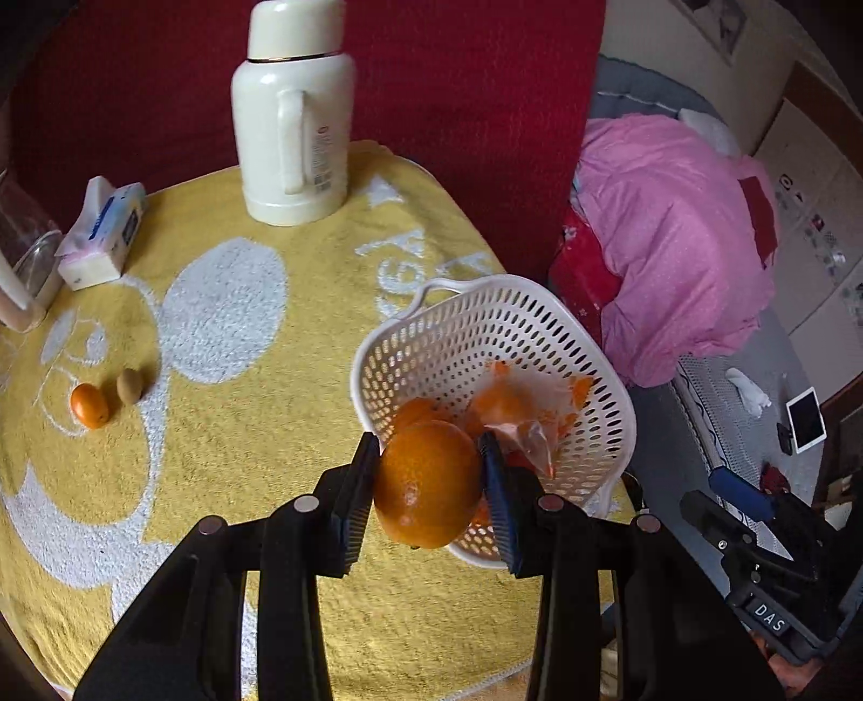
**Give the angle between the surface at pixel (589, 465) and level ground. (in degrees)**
73

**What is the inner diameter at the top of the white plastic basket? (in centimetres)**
17.3

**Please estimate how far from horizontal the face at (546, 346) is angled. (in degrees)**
75

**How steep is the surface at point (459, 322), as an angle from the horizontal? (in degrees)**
72

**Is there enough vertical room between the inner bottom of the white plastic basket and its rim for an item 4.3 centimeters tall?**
Yes.

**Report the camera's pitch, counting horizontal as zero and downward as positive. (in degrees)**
59

